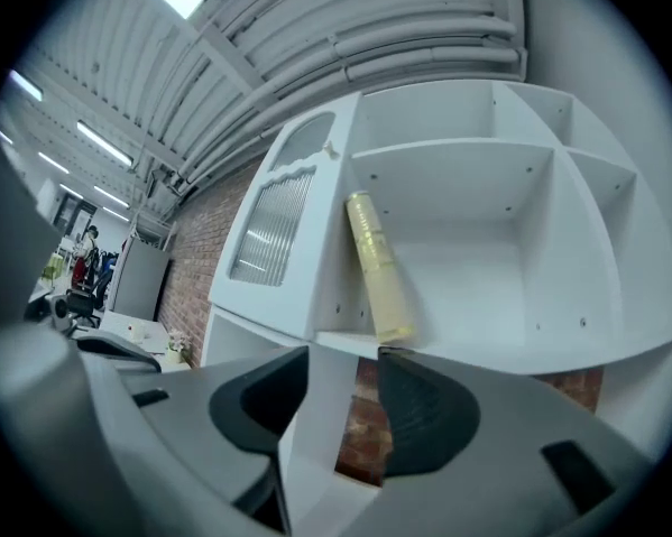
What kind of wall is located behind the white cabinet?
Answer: A brick wall
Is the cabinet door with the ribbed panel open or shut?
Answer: The cabinet door is open.
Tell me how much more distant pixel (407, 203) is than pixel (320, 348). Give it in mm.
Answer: 143 mm
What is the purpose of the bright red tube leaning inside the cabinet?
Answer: The tube is yellow, not red; its purpose is not evident.
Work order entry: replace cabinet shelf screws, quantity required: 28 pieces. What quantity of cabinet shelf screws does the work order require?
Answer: The work order requires 28 pieces.
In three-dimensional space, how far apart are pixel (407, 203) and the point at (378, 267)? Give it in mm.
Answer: 258 mm
